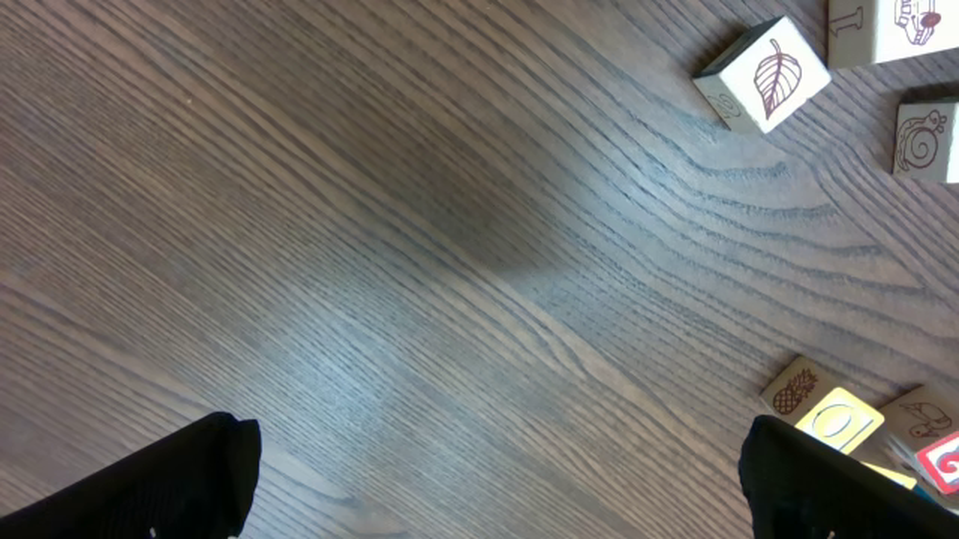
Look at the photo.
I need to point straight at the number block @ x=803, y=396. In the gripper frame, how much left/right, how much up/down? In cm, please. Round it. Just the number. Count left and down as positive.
-15, 8
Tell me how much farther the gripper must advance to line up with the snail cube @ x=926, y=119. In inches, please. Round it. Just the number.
5
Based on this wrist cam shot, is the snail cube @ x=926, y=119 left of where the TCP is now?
no
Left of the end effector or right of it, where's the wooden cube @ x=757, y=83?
right
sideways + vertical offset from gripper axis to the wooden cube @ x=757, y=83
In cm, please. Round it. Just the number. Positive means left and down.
-10, -6
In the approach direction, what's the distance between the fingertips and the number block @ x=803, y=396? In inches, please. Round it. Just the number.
4
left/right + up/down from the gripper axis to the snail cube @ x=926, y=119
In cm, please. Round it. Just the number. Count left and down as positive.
-18, -4
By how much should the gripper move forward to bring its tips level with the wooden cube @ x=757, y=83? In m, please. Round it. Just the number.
0.12
